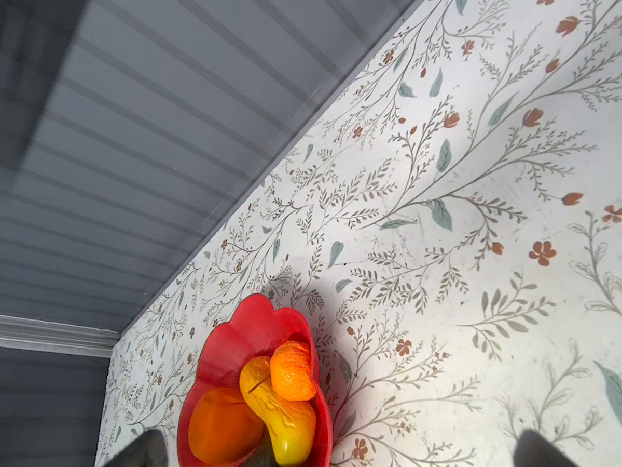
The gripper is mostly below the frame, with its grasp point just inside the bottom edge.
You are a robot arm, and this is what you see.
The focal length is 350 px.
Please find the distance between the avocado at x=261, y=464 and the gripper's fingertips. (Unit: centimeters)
roughly 27.4 centimeters
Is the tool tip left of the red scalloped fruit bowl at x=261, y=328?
no
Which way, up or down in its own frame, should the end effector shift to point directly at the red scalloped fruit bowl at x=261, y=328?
down
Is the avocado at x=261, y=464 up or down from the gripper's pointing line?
down
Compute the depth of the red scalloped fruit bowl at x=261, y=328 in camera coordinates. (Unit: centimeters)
roughly 39.8 centimeters
